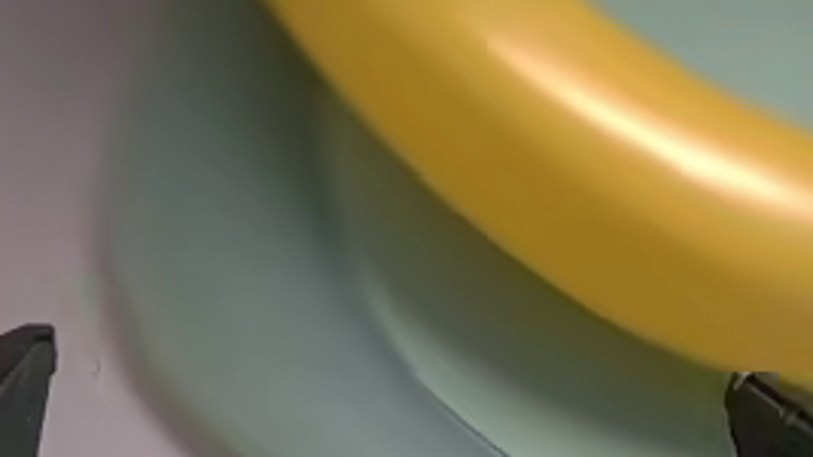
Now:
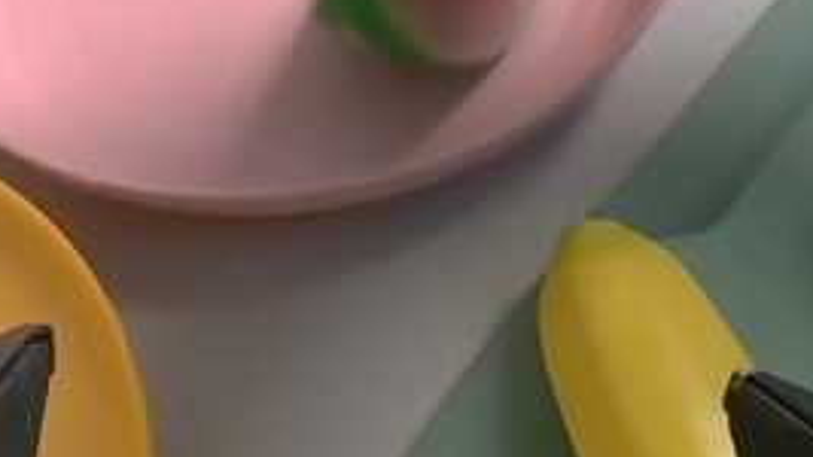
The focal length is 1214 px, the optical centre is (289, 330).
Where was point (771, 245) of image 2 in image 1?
out of view
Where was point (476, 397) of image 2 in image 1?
[181, 16]
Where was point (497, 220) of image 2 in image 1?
out of view
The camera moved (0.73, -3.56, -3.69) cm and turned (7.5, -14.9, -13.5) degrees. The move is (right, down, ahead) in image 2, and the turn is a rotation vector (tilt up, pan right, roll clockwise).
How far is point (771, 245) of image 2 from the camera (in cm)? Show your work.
Same point in image 1: out of view, so can't triangulate
Depth: about 25.0 cm
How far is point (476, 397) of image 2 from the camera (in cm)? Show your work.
Same point in image 1: (181, 16)
Lens distortion: small
Corrected for the turn = (181, 16) rotated by (-7.5, 14.9, 13.5) degrees = (553, 197)
Shift in y = 197 - 397 = -200 px
Pixels from centre = 197 - 330 = -133 px
Depth = (focal length * move down - pixels from centre * move ahead) / shift = (1214 * (-3.56) - (-133) * (-3.69)) / (-200) = (-4321.84 - 490.77) / (-200) = -4812.61 / (-200) = 24.1 cm
